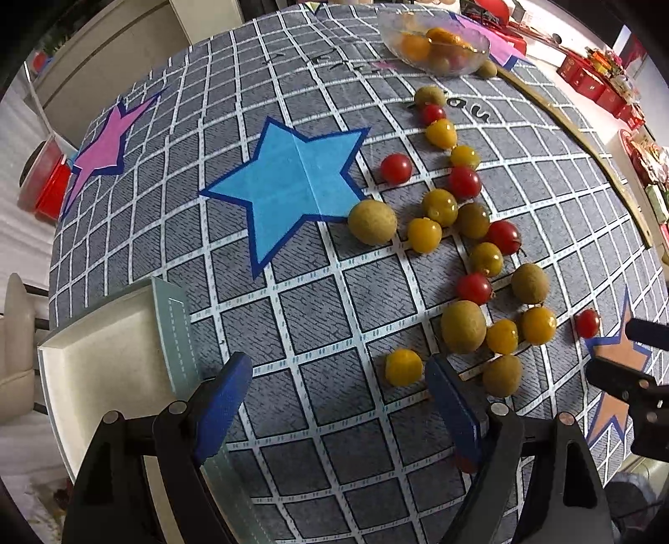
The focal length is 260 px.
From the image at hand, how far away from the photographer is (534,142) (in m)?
0.16

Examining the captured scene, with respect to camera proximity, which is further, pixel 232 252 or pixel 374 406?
pixel 232 252

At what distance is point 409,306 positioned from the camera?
0.14m

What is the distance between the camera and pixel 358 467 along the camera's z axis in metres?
0.12

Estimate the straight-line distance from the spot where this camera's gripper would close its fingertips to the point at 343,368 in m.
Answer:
0.01

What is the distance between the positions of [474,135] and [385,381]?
195 millimetres

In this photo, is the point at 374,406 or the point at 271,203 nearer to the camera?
the point at 374,406

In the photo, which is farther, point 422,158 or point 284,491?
point 422,158

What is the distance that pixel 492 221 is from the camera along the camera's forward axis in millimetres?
145

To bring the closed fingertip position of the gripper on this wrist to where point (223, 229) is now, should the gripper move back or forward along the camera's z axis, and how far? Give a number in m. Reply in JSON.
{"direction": "forward", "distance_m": 0.024}

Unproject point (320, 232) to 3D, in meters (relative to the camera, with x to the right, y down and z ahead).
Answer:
(-0.010, -0.030, 0.149)

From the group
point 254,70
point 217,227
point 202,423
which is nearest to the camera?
point 202,423

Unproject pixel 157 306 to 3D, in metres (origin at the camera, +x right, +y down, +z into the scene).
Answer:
(-0.092, 0.011, 0.109)

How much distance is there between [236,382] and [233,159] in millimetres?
158

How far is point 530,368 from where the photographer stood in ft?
0.40

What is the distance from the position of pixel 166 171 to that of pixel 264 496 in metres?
0.26

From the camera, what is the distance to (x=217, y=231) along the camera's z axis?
155 millimetres

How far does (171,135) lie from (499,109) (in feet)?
1.05

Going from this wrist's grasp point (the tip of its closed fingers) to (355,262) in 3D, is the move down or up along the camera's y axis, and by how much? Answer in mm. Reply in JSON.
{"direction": "up", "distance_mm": 47}

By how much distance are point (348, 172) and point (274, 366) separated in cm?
12.8

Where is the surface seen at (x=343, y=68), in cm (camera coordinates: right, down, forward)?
(0.7, -21.1, 18.7)

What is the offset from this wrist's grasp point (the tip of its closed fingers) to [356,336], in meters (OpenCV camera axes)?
(0.011, -0.007, 0.004)

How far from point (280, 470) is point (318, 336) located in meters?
0.09

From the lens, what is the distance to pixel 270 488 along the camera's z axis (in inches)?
4.60

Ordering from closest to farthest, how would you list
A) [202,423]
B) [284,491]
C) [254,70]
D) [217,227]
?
1. [202,423]
2. [284,491]
3. [217,227]
4. [254,70]

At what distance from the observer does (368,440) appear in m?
0.12

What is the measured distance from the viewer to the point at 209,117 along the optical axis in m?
0.18
